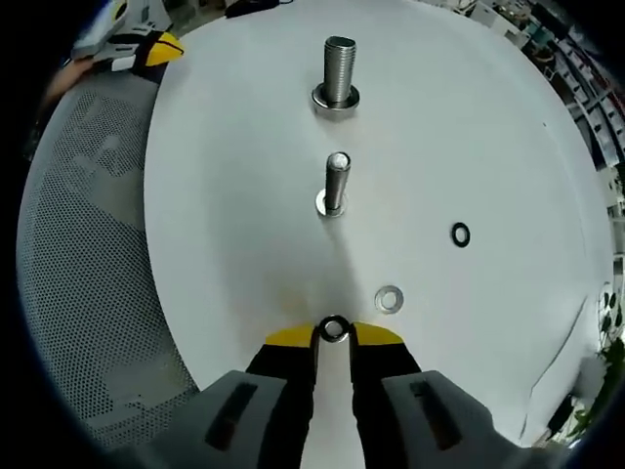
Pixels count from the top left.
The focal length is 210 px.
Q: Quick one: depth of the silver washer near (389, 297)?
A: 0.126 meters
Q: How far is it from the white counter near (244, 195) over to the silver washer near (389, 297)?
A: 0.120 meters
Q: How far into the scene is pixel (327, 149), counting from the camera?
A: 0.142 meters
